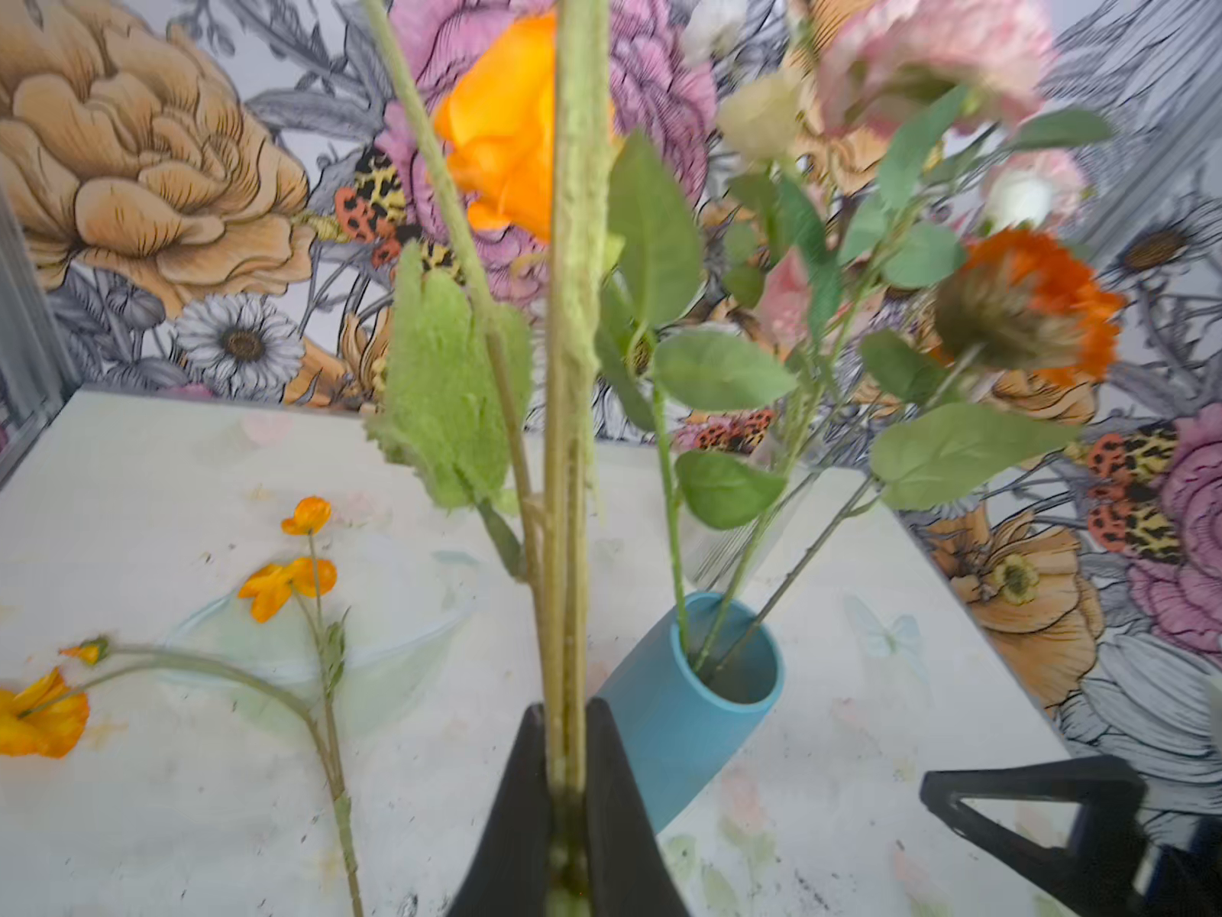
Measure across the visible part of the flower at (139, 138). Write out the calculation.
True size ≈ 22.9 cm
Endpoints: (4, 189), (239, 101)
Apparent size = √((239 - 4)² + (189 - 101)²) = 251 px
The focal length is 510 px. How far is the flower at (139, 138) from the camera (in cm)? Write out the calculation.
Distance from the camera = focal length × true size / apparent size = 510 × 22.9 / 251 = 46.5 cm
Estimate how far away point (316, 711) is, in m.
0.410
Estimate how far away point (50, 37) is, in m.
0.404
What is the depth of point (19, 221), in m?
0.480
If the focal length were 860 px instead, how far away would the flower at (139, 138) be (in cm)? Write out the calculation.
Distance from the camera = focal length × true size / apparent size = 860 × 22.9 / 251 = 78.5 cm
